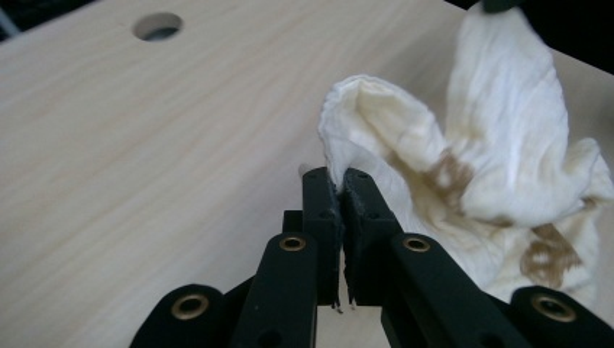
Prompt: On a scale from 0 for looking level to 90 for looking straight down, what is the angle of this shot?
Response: around 59°

